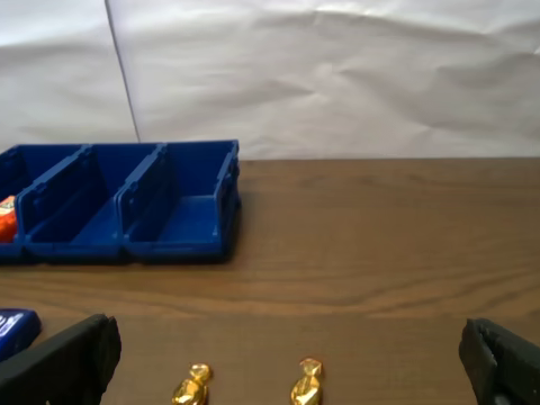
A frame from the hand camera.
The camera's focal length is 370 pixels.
Of the two objects the gold candy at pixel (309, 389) and the blue pack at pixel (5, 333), which is at the smaller distance from the gripper's fingertips?
=> the gold candy
What's the horizontal direction, as seen in this image, that the blue tray at pixel (122, 201) should be moved to line up with the gripper?
=> right
Would going 0.15 m forward leave the gripper's fingertips short of the blue tray at pixel (122, 201)?
=> yes
Picture-wise, does getting the blue tray at pixel (122, 201) to the gold candy require moving it down or up?
=> down
